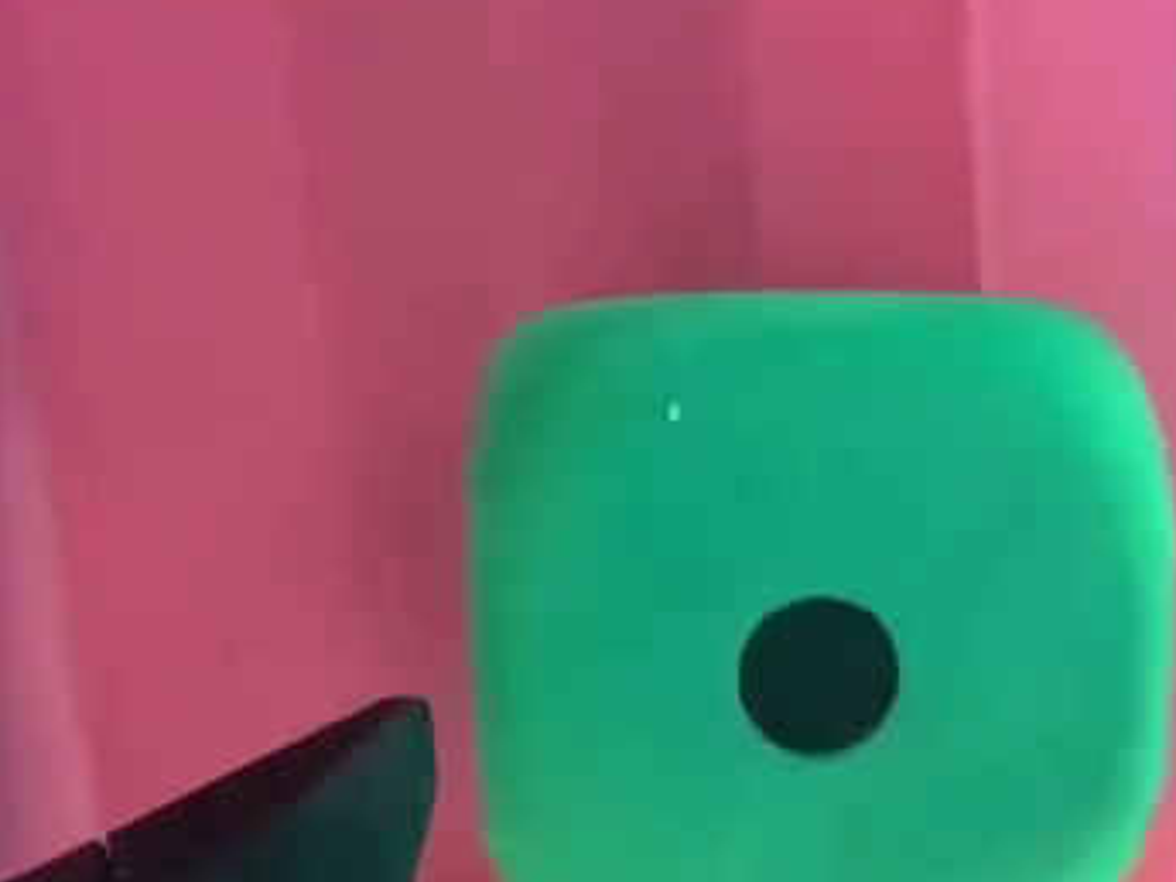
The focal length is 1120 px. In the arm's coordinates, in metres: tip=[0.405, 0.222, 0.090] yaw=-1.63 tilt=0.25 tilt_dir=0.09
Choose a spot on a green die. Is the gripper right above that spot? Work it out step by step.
Green die: at (822, 678)
Spot straight below the gripper: (859, 731)
Error right in the picture ≈ -0.003 m
Error up in the picture ≈ 0.006 m
Picture right, in the arm's axes = (cos(yaw), sin(yaw)) = (cos(-1.63), sin(-1.63)) = (-0.059, -0.998)
Picture up, in the arm's axes = (-sin(yaw), cos(yaw)) = (0.998, -0.059)
Move = error right × picture right + error up × picture up = -0.003 × (-0.059, -0.998) + 0.006 × (0.998, -0.059) = (0.006, 0.003) m
Goal = tip + move = (0.405, 0.222) + (0.006, 0.003) = (0.411, 0.225) m
Distance to move = √(0.006² + 0.003²) = 0.007 m
Lined up (within 0.02 m)? 0.007 < 0.02, so yes
